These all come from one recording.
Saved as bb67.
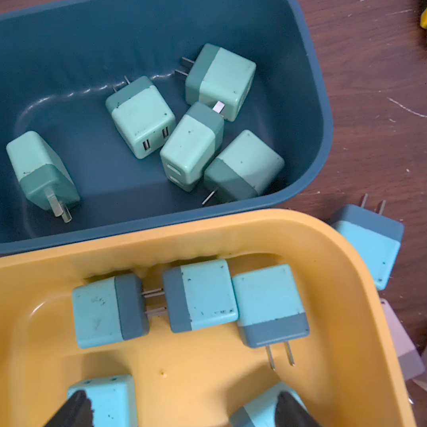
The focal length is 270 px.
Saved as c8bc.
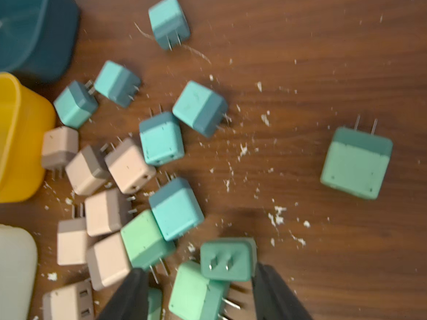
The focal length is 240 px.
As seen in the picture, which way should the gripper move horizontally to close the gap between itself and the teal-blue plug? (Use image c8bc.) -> left
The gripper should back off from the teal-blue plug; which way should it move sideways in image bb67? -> left
